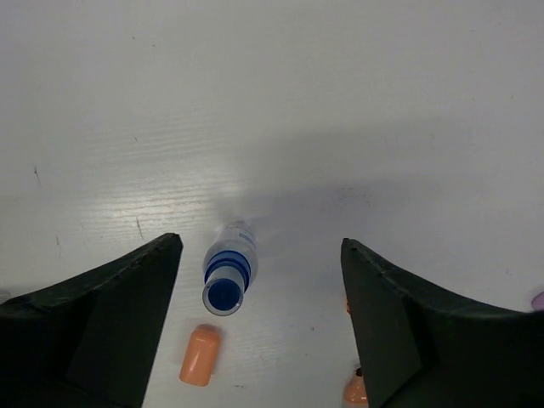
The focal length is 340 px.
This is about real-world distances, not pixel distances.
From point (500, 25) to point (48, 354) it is 35.6 cm.
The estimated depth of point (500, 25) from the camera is 27.0 cm.
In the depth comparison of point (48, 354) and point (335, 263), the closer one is point (48, 354).
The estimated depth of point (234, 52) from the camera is 26.0 cm.
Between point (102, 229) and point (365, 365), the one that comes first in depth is point (365, 365).
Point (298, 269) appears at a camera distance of 27.2 cm.
